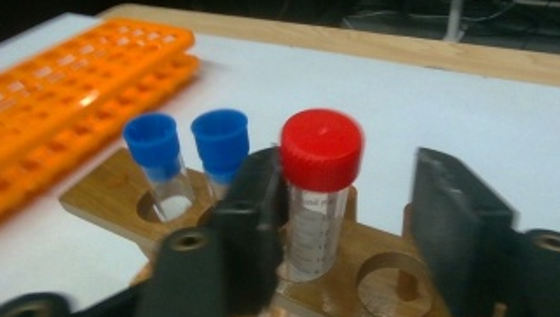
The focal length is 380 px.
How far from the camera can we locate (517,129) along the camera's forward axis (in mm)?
267

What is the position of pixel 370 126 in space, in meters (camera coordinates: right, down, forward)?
(0.073, -0.026, 0.297)

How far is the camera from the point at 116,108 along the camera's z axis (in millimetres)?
331

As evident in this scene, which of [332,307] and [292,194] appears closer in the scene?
[292,194]

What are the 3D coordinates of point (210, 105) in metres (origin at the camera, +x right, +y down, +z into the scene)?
(-0.063, -0.049, 0.355)

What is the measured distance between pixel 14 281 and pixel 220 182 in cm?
20.1

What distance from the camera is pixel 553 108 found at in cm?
27.7

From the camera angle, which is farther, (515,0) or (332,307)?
(515,0)

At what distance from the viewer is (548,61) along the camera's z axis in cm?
35.8

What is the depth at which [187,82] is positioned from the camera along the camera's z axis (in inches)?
15.39

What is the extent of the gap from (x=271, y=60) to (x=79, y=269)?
26.2 centimetres

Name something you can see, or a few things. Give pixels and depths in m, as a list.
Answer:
- red-capped stand tube (316, 190): 0.078 m
- wooden tube stand (114, 190): 0.158 m

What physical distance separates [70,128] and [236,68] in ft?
0.549

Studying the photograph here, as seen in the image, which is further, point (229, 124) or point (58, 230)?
point (58, 230)

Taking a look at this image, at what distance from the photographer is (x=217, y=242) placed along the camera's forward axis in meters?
0.069

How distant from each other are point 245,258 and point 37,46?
574 millimetres

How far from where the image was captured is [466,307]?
0.072 meters

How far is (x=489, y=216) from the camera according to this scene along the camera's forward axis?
0.066m
